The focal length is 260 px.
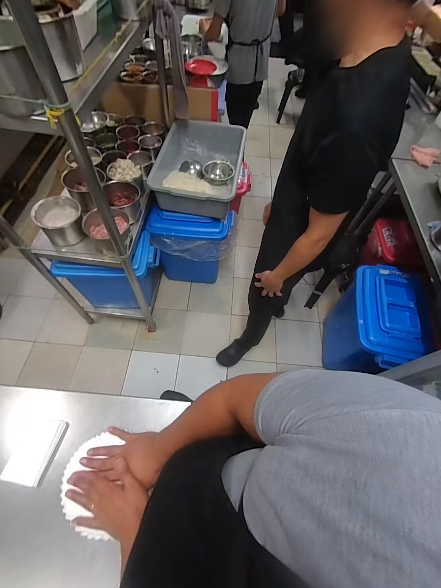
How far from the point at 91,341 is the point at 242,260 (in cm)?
116.0

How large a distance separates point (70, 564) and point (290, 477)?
2.256 ft

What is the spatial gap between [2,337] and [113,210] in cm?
126.9

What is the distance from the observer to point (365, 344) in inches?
43.89

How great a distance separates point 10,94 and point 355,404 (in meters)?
0.825

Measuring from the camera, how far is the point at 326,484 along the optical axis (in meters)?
0.177

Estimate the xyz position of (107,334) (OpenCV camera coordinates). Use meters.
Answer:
(-0.721, 0.259, 1.636)

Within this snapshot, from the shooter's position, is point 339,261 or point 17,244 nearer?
point 17,244

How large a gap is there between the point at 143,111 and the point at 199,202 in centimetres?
67.2

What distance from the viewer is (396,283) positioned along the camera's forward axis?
1201 millimetres

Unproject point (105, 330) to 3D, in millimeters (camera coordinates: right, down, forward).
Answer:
(-740, 235, 1651)

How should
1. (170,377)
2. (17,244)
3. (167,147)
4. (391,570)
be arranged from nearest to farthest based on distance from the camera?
(391,570), (17,244), (167,147), (170,377)

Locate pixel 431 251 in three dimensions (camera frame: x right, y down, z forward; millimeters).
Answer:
(820, -165, 1001)

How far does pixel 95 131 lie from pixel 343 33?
1223 mm

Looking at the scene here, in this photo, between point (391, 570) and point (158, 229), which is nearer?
point (391, 570)

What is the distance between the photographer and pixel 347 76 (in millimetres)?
553

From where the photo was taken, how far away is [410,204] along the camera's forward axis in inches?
44.38

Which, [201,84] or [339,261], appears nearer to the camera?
[201,84]

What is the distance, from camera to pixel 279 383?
32.6cm

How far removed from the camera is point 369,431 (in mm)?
182

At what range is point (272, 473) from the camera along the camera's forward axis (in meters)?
0.208

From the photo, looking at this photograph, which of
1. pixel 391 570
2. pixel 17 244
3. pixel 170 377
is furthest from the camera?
pixel 170 377

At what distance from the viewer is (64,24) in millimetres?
616
